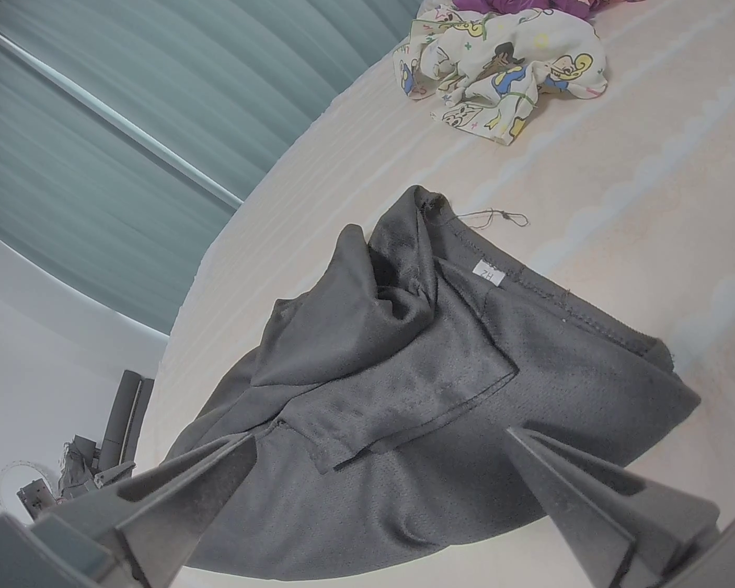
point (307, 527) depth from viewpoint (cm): 13.2
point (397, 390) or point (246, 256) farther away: point (246, 256)
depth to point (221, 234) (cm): 125.0
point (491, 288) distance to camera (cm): 13.4
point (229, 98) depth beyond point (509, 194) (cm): 95.9
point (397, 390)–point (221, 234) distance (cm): 138.3
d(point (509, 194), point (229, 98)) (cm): 156.5
